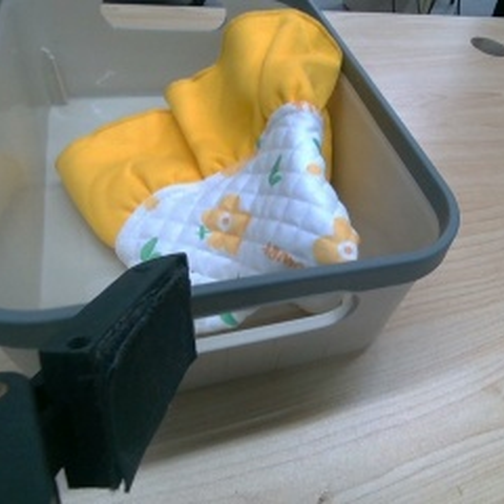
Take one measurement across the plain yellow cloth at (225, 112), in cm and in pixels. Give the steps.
Physical size ≈ 17.0 cm
Edge pixels: (59, 175), (338, 70)
Apparent size = √((338 - 59)² + (175 - 70)²) = 298 px
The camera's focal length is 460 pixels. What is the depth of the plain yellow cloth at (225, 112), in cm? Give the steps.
Distance from the camera = focal length × physical size / apparent size = 460 × 17.0 / 298 = 26.2 cm
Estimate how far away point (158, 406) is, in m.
0.079
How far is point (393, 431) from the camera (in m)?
0.219
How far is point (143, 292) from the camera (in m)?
0.079
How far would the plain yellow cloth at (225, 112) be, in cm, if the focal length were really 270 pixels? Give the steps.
Distance from the camera = focal length × physical size / apparent size = 270 × 17.0 / 298 = 15.4 cm
